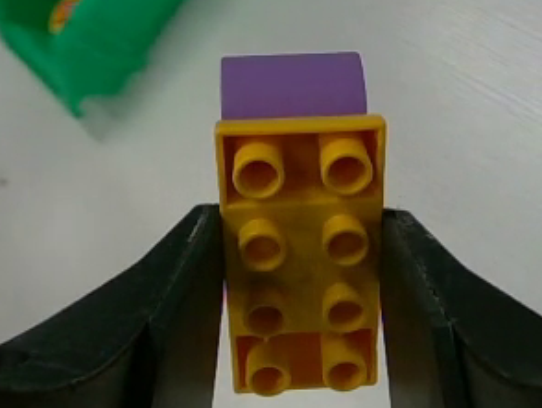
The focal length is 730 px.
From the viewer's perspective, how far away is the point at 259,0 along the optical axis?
19.31 inches

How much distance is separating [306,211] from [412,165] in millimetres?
282

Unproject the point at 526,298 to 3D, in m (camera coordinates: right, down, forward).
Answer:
(0.127, 0.047, 0.363)

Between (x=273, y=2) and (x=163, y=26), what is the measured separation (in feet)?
0.307

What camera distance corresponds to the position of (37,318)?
1.716 feet

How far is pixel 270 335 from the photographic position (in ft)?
0.487

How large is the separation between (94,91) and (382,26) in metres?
0.217

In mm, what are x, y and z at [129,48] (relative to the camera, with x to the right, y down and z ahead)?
(-102, -112, 521)

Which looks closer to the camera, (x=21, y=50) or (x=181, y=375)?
(x=181, y=375)

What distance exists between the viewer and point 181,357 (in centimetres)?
10.0

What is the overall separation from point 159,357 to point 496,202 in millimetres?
324

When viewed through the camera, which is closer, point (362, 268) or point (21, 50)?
point (362, 268)

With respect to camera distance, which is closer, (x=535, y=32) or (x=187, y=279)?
(x=187, y=279)

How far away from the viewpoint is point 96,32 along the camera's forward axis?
48.8 centimetres

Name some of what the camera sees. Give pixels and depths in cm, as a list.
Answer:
- purple brick (294, 80): 15.8 cm
- yellow brick (294, 272): 14.4 cm
- green tray (96, 60): 50.4 cm

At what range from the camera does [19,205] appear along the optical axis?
22.06 inches

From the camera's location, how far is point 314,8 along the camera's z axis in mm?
467

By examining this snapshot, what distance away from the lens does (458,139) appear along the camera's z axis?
39.8 cm
